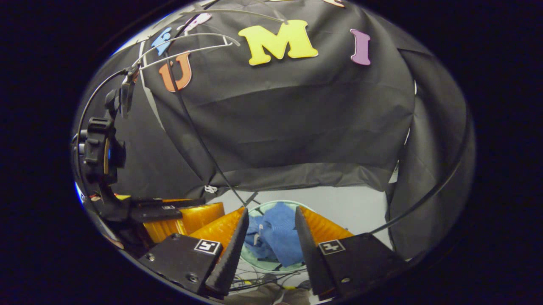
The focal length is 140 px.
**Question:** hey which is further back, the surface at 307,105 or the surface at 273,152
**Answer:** The surface at 273,152 is deeper.

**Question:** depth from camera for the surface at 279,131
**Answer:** About 77.1 cm from the camera.

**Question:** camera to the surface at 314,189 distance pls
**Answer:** 124.5 cm from the camera.

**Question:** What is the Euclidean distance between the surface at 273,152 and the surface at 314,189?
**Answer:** roughly 67.1 cm

